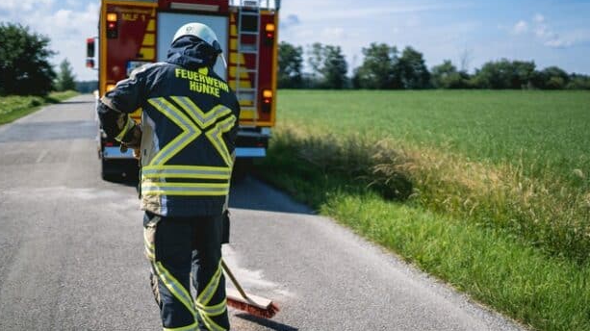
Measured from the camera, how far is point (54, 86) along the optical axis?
5149 cm

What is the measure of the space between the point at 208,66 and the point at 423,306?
257cm

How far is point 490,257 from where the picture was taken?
5.07m

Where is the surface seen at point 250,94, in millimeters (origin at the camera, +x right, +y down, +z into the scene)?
(-746, -1190, 8849)

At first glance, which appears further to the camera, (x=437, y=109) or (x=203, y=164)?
(x=437, y=109)

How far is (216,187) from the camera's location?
3028 millimetres

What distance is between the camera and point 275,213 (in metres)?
7.37

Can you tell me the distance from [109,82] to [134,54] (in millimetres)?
586

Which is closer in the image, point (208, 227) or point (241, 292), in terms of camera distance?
point (208, 227)

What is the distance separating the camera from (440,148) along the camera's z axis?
429 inches

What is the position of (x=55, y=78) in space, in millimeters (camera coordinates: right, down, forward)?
(-23362, -8490, 50895)

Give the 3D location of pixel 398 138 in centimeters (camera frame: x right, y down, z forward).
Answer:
(264, -70, 1343)

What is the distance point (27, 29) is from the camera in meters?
50.9

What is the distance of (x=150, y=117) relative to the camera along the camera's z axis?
292 centimetres

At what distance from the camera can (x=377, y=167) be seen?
827 centimetres

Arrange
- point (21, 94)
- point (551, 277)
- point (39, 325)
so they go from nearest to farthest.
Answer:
point (39, 325) → point (551, 277) → point (21, 94)

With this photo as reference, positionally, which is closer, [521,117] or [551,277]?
[551,277]

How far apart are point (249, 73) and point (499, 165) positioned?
4199 millimetres

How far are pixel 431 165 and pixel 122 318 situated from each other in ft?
17.0

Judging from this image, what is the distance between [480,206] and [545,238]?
3.53 feet

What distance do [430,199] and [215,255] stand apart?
4802 millimetres

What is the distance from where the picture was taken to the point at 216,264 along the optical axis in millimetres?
3180

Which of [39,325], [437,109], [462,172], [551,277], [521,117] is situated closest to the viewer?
[39,325]
